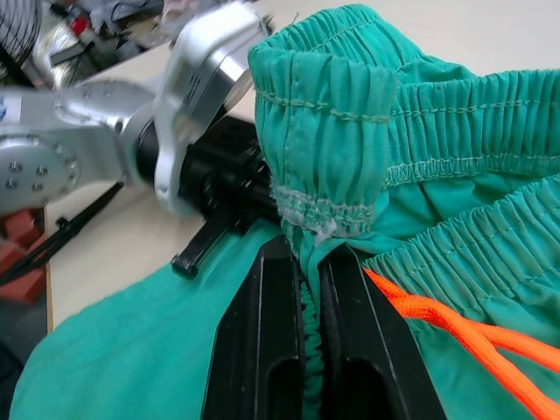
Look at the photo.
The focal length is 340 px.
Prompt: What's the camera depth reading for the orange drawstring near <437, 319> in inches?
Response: 3.2 inches

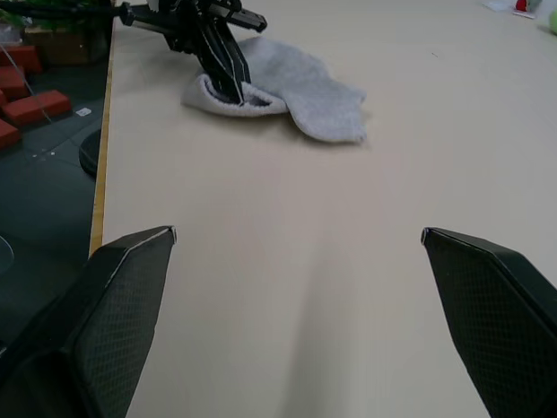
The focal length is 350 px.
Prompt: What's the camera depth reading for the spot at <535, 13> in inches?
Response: 27.3 inches

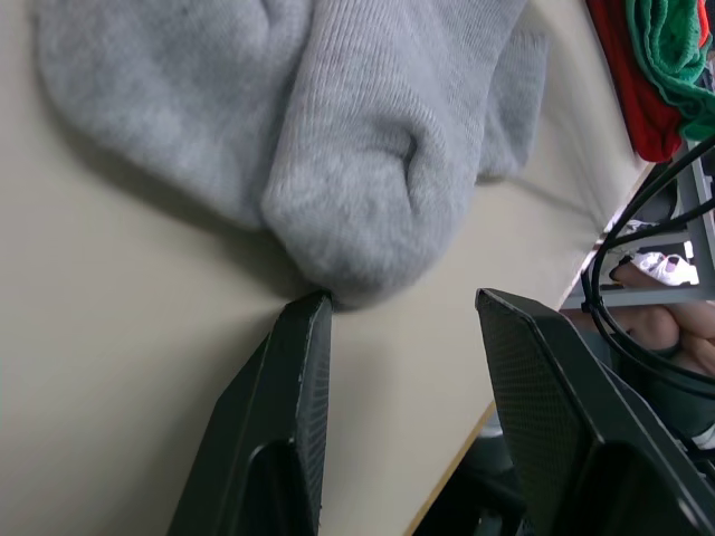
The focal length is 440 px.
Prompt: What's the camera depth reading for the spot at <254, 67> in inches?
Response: 2.9 inches

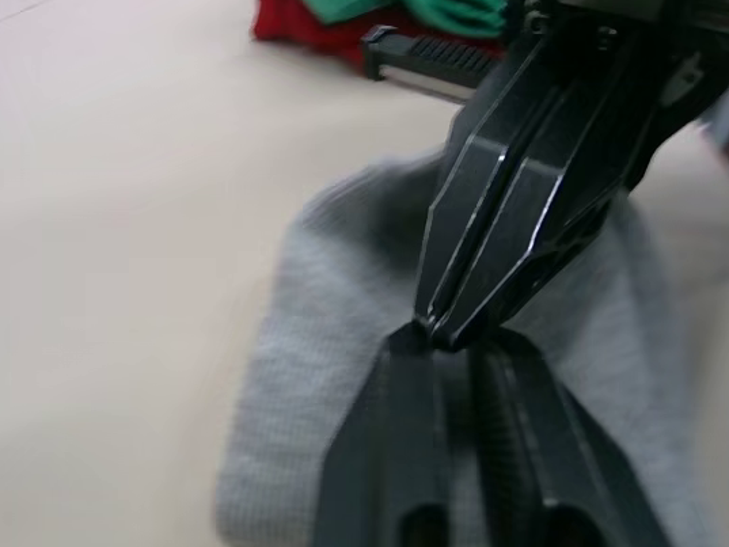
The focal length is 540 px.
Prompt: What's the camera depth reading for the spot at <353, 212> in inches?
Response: 4.9 inches

